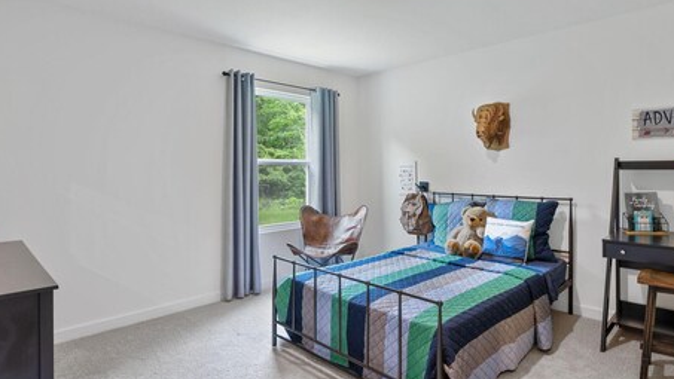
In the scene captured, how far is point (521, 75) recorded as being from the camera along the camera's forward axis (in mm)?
3562

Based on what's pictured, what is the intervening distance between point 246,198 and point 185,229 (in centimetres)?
56

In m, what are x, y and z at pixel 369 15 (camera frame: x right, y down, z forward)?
(0.25, -1.28, 3.13)

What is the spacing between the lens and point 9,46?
9.96 ft

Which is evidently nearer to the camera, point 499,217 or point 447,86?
point 499,217

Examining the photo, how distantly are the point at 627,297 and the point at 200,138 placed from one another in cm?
366

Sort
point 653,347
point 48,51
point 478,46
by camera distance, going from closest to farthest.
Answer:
point 653,347 < point 48,51 < point 478,46

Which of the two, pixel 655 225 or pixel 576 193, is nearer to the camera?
pixel 655 225

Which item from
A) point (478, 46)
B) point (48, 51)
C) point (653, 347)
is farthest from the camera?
point (478, 46)

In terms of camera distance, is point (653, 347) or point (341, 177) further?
point (341, 177)

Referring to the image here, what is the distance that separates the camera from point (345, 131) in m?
5.06

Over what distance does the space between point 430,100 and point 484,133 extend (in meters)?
0.83

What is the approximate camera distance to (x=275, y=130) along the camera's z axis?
14.7 feet

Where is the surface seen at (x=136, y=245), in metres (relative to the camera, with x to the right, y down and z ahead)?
(-1.54, 0.44, 3.59)

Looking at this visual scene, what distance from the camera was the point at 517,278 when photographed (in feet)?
8.95

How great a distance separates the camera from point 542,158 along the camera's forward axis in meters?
3.46

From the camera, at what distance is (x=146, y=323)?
3.57 meters

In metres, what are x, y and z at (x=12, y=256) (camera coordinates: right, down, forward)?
(-1.40, 0.29, 2.07)

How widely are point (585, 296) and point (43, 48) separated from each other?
4.33 m

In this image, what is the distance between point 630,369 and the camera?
2.40 metres

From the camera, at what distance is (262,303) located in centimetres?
391

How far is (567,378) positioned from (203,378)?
2102 mm

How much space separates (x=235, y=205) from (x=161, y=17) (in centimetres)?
162
